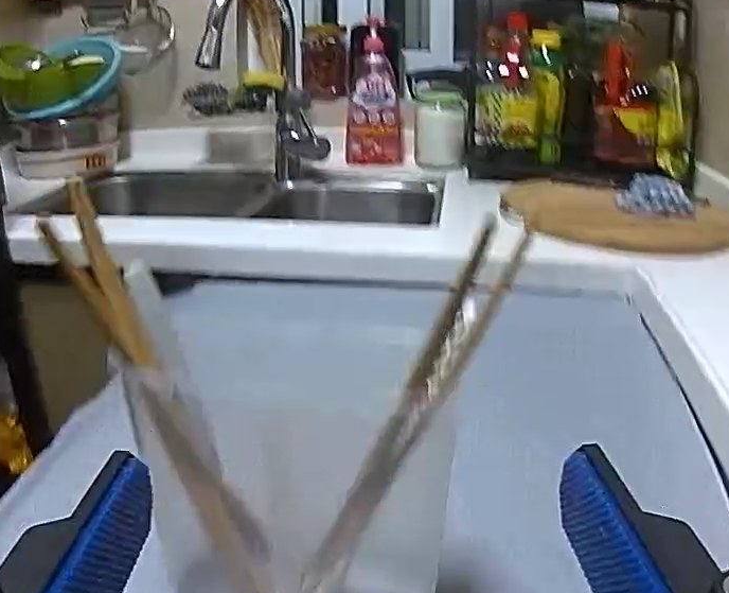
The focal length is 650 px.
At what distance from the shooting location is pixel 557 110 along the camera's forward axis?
1.062 meters

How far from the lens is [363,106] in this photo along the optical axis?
116.4 cm

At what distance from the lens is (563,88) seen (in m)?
1.057

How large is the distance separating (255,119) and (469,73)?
0.437 meters

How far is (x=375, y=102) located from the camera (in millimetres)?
1160

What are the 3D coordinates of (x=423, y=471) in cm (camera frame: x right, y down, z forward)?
(2.5, 7.5, 27.1)

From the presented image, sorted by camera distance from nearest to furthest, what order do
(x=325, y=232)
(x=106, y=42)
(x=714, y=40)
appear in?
(x=325, y=232)
(x=714, y=40)
(x=106, y=42)

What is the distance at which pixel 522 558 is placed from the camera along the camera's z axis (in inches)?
13.87

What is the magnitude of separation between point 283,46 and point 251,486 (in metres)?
0.946

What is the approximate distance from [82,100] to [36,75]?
101 mm

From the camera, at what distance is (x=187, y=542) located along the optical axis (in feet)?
1.001

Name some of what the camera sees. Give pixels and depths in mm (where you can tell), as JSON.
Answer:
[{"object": "sink", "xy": [249, 201], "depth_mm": 1074}, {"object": "round board", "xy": [620, 227], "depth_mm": 774}, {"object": "bottle rack", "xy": [578, 100], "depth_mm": 1086}, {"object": "clear plastic cup", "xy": [297, 503]}]

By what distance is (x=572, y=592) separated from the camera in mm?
325

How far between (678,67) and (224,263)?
2.704ft

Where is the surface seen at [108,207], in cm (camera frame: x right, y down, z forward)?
(-49.8, -17.4, 119.2)

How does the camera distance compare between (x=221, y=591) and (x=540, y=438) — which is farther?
(x=540, y=438)

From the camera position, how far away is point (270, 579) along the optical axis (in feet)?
1.006

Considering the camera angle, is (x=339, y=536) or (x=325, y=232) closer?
(x=339, y=536)
